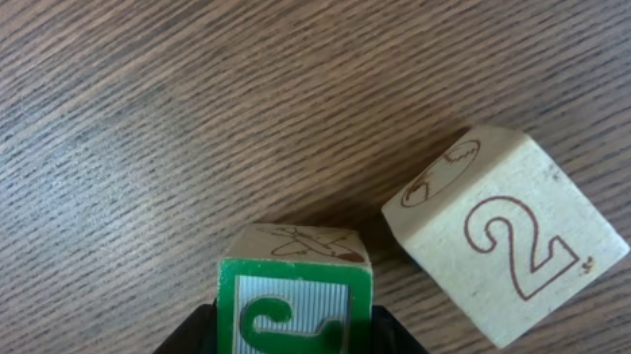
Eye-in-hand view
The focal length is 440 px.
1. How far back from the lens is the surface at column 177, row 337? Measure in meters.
Somewhere near 0.075 m.
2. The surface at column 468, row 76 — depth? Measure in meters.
Maybe 0.106 m.
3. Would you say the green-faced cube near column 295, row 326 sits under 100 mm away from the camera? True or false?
True
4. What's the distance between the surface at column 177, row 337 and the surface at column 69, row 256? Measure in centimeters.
I get 6.2 cm.
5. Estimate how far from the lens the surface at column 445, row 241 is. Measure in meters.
I'd estimate 0.082 m.
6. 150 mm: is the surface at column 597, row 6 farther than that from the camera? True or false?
False
